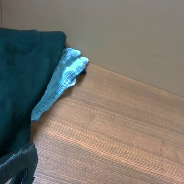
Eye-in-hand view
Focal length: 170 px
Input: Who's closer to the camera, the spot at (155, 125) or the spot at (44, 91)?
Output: spot at (44, 91)
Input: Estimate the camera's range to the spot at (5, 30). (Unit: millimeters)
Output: 459
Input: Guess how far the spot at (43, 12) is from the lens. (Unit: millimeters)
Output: 603
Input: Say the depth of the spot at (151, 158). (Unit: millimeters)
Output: 312
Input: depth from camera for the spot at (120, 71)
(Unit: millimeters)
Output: 613
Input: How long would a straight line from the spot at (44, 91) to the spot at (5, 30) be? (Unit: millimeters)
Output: 229
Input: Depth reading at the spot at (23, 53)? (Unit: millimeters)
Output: 399
